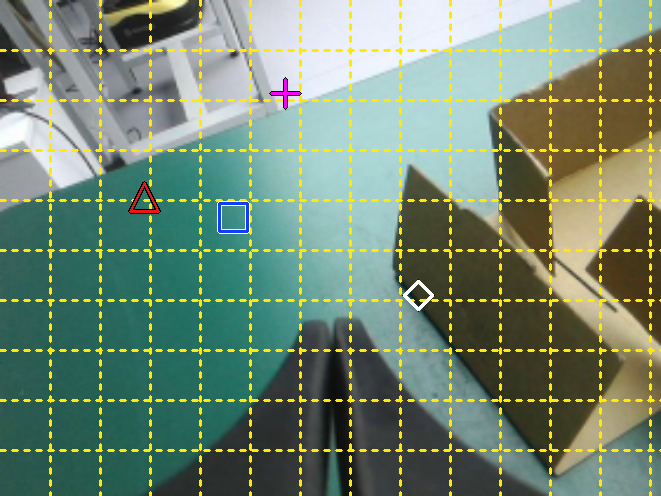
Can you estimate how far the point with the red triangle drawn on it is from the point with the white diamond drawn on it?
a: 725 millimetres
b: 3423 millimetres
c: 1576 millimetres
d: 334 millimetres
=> d
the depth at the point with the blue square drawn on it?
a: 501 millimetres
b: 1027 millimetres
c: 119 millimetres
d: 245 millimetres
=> a
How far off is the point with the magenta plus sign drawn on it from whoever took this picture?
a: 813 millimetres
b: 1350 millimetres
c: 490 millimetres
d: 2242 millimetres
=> d
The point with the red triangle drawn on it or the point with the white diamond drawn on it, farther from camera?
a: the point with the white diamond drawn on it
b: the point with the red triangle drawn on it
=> b
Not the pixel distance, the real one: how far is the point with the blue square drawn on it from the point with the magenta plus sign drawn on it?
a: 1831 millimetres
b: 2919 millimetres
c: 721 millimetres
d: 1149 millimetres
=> a
